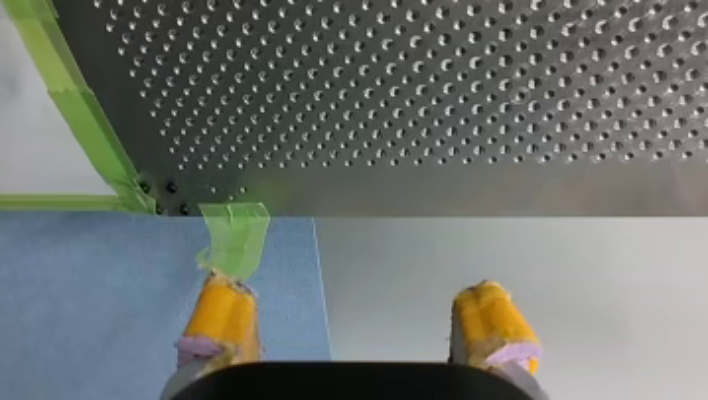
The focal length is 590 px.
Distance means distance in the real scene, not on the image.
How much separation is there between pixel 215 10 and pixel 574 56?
0.252 meters

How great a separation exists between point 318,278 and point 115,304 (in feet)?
0.886

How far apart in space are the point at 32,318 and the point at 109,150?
1.199 feet

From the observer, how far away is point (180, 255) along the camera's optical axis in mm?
755

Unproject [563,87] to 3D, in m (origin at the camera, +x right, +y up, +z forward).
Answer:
(0.148, 0.079, 0.424)

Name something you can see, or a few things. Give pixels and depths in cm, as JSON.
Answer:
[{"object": "blue mat", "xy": [48, 294], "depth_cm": 77.4}]

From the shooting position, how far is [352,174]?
52.0cm

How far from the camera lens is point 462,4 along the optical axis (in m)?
0.393

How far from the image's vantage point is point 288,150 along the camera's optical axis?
0.514 m

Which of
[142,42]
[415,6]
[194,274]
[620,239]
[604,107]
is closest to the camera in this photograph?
[415,6]

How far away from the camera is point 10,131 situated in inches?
22.15

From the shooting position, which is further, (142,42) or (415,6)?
(142,42)

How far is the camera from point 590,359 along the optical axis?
88.0cm

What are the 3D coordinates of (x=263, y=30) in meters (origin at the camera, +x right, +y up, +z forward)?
(-0.066, 0.123, 0.432)

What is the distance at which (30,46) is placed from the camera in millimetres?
481

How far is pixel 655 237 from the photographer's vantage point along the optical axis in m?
0.897

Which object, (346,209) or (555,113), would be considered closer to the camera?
(555,113)

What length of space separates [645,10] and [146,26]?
0.345m
